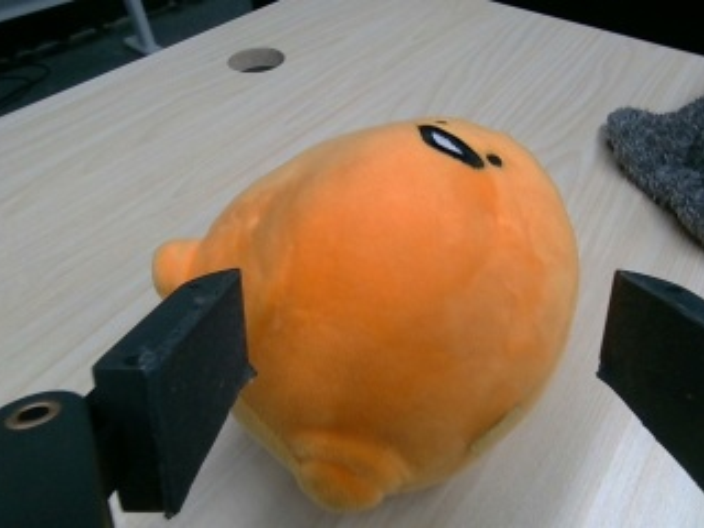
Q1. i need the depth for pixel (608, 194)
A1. 0.289 meters

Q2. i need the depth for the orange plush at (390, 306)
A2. 0.124 meters

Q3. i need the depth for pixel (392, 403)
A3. 0.122 meters

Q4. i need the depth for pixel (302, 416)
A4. 0.124 meters

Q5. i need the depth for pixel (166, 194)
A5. 0.307 meters

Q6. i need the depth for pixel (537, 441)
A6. 0.191 meters

